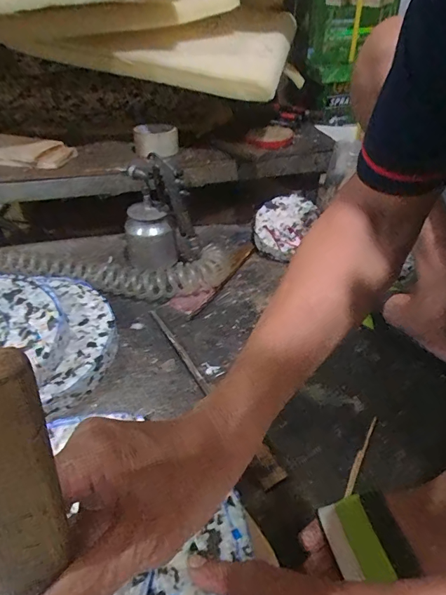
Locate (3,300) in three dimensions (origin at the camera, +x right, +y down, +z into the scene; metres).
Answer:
(-0.352, 0.005, 0.642)

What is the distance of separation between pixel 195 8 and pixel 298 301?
2.388 feet

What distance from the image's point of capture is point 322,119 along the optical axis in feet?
3.481

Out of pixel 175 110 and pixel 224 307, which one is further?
pixel 175 110

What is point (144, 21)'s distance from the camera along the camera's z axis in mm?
728

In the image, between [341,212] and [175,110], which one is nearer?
[341,212]

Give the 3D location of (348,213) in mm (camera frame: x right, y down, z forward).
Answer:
(98, -65, 312)

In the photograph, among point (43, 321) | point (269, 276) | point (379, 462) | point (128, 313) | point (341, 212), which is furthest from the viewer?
point (269, 276)

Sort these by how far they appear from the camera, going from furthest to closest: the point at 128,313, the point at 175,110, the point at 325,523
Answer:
the point at 175,110, the point at 128,313, the point at 325,523

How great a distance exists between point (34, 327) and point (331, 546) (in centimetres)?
48.0

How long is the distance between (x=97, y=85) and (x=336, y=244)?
2.589 ft

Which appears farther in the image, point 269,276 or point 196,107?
point 196,107

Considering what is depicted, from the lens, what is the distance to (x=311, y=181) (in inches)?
36.97

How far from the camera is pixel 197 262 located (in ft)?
2.438

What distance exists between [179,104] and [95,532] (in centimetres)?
88.9

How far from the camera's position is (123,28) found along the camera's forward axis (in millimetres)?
709

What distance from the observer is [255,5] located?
0.953 meters

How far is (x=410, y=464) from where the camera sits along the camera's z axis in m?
0.511

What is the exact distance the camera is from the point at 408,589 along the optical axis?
26.7 centimetres

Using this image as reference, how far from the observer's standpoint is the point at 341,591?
28.3cm

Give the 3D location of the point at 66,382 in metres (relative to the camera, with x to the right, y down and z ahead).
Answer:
(-0.221, 0.120, 0.565)

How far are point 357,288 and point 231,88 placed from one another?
0.615 metres

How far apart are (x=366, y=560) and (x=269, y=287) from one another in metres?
0.490
